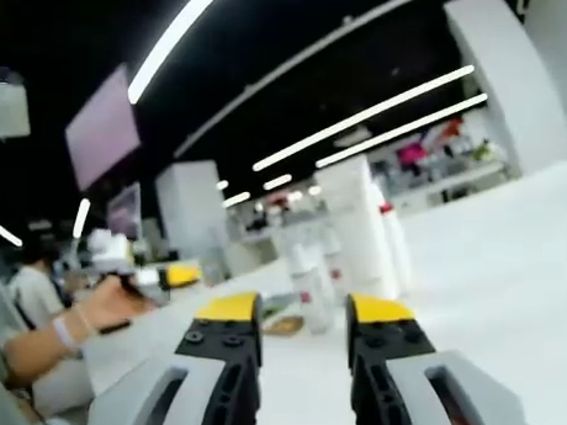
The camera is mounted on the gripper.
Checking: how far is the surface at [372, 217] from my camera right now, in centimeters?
24 centimeters or so.
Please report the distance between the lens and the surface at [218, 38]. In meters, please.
The depth is 2.31 meters.
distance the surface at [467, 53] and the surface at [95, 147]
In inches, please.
Roughly 139 inches.
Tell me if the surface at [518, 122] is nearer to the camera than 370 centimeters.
Yes
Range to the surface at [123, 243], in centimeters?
About 37 centimeters from the camera.
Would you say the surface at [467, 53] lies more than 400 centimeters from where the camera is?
No
